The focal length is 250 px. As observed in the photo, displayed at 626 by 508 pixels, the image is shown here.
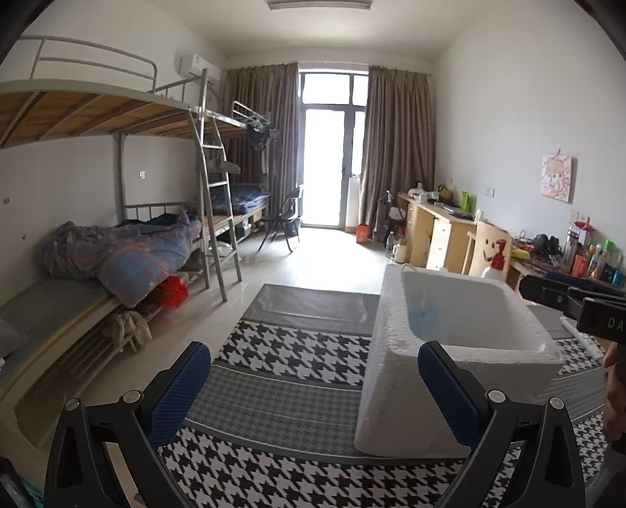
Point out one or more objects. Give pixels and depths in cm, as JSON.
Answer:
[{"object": "box", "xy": [393, 377], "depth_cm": 15.8}]

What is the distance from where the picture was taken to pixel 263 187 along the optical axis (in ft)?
11.933

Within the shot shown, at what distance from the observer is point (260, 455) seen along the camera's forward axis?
0.202 meters

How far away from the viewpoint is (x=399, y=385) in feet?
0.522

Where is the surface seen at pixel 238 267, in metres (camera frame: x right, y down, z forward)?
(-0.668, 0.117, 2.197)

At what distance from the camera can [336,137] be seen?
3.628 m

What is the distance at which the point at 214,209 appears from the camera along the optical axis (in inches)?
105.18

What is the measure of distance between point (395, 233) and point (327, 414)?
2976 millimetres

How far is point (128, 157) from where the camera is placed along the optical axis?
1863mm

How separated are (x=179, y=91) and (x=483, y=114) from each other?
11.402ft

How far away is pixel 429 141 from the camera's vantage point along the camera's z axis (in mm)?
3263

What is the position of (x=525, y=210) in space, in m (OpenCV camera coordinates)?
(1.592, -0.365, 1.372)

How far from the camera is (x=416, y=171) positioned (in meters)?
3.480

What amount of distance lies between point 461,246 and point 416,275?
1.727 meters

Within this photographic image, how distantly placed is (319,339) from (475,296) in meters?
0.259

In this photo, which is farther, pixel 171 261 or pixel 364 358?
pixel 171 261

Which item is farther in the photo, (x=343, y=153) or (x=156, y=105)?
(x=343, y=153)

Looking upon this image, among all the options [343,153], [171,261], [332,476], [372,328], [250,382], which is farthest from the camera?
[343,153]
